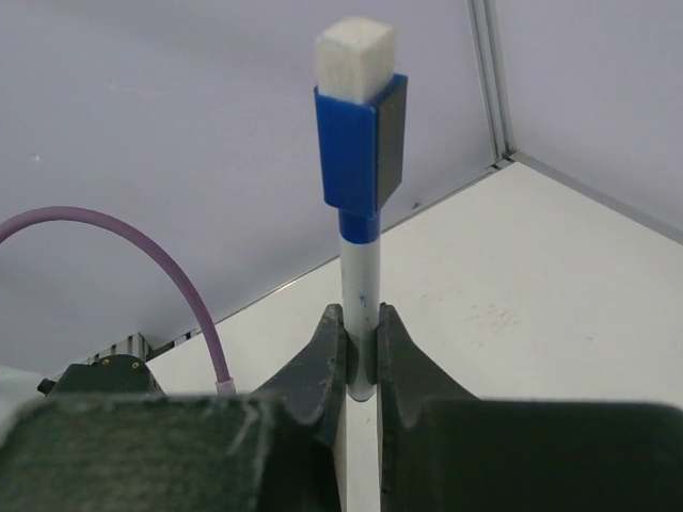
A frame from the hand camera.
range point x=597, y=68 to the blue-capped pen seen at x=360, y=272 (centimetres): 59.3
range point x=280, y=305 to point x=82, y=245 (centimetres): 29.6
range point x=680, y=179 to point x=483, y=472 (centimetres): 62.3
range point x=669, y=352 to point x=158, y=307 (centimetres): 71.9
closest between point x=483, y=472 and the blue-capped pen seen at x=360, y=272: point x=483, y=472
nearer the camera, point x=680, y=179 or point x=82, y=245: point x=680, y=179
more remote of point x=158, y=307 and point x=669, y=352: point x=158, y=307
